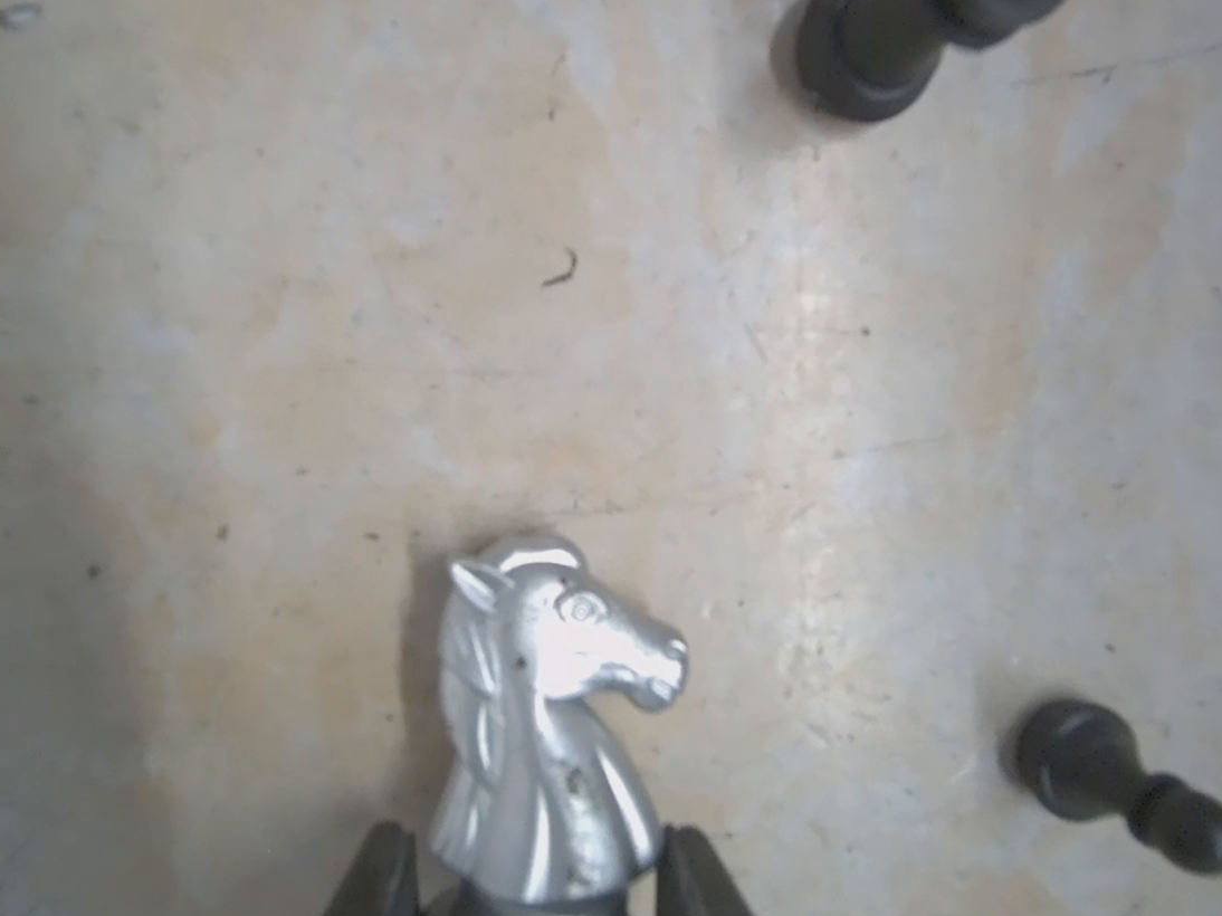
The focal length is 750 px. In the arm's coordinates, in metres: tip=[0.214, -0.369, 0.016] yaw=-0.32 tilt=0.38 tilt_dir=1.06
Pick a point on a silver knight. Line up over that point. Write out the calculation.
Silver knight: pixel (552, 700)
Spot straight below the gripper: (510, 833)
Gap right in the picture ≈ 0.004 m
Gap up in the picture ≈ 0.022 m
Picture right, in the arm's axes = (cos(yaw), sin(yaw)) = (cos(-0.32), sin(-0.32)) = (0.949, -0.315)
Picture up, in the arm's axes = (-sin(yaw), cos(yaw)) = (0.315, 0.949)
Move = gap right × picture right + gap up × picture up = 0.004 × (0.949, -0.315) + 0.022 × (0.315, 0.949) = (0.011, 0.020) m
Goal = tip + move = (0.214, -0.369) + (0.011, 0.020) = (0.225, -0.349) m
Length of the move = √(0.011² + 0.020²) = 0.023 m
Lined up to begin with (within 0.02 m)? 0.023 ≥ 0.02, so no
